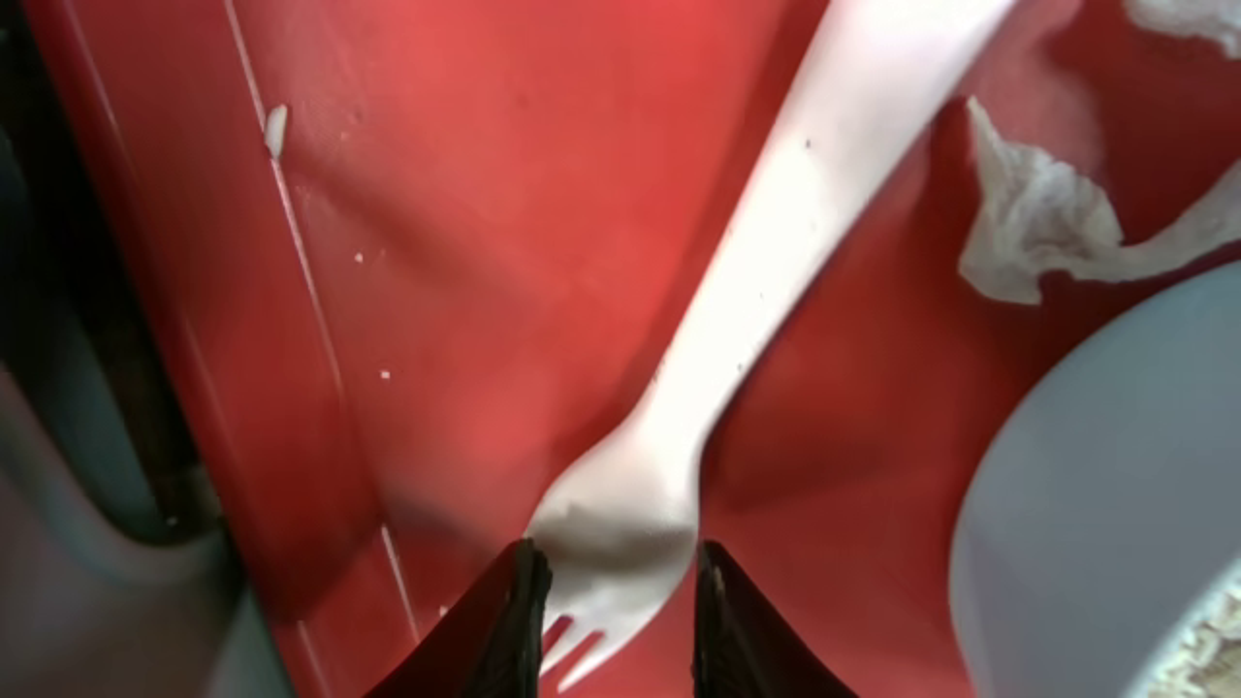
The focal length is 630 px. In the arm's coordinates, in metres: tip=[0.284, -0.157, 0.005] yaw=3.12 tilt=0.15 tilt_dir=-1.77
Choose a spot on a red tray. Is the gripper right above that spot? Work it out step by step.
Red tray: pixel (415, 293)
Spot straight below the gripper: (613, 536)
Gap right in the image: about -0.030 m
Gap up in the image: about 0.040 m
Image right, in the arm's axes = (cos(yaw), sin(yaw)) = (cos(3.12), sin(3.12)) = (-1.000, 0.022)
Image up, in the arm's axes = (-sin(yaw), cos(yaw)) = (-0.022, -1.000)
Move = gap right * image right + gap up * image up = -0.030 * (-1.000, 0.022) + 0.040 * (-0.022, -1.000) = (0.029, -0.041) m
Goal = tip + move = (0.284, -0.157) + (0.029, -0.041) = (0.313, -0.198) m
Length of the move = sqrt(0.029^2 + (-0.041)^2) = 0.050 m
Lined up (within 0.02 m)? 0.050 >= 0.02, so no
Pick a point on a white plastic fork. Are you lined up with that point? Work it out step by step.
White plastic fork: pixel (894, 47)
Spot straight below the gripper: (613, 536)
Gap right in the image: about 0.035 m
Gap up in the image: about 0.075 m
Image right, in the arm's axes = (cos(yaw), sin(yaw)) = (cos(3.12), sin(3.12)) = (-1.000, 0.022)
Image up, in the arm's axes = (-sin(yaw), cos(yaw)) = (-0.022, -1.000)
Move = gap right * image right + gap up * image up = 0.035 * (-1.000, 0.022) + 0.075 * (-0.022, -1.000) = (-0.037, -0.074) m
Goal = tip + move = (0.284, -0.157) + (-0.037, -0.074) = (0.247, -0.231) m
Length of the move = sqrt((-0.037)^2 + (-0.074)^2) = 0.083 m
Lined up (within 0.02 m)? 0.083 >= 0.02, so no
